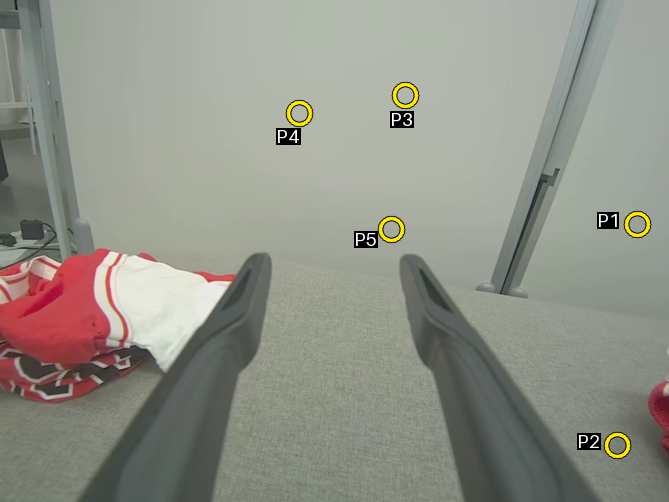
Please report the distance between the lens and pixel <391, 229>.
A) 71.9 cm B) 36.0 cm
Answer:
A
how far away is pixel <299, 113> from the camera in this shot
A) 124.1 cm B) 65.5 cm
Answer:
B
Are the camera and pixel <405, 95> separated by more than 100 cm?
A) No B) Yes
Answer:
A
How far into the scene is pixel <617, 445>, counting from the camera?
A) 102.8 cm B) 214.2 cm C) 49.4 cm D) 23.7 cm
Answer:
D
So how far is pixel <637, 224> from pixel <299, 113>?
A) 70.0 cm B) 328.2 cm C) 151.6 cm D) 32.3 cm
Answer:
A
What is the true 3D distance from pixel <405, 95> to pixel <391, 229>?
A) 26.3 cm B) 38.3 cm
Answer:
A
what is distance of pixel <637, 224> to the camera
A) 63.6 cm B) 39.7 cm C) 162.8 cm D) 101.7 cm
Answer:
A
